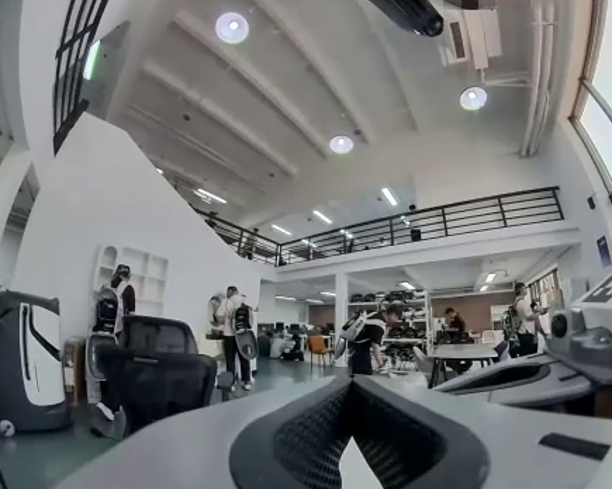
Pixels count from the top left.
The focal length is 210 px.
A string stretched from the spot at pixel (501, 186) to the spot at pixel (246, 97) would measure 5.95 m.
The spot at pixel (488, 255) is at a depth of 3.05 m.
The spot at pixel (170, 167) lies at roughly 5.99 m from the camera.
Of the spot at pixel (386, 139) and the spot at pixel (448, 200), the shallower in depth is the spot at pixel (448, 200).
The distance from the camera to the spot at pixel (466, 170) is 3.84 m.
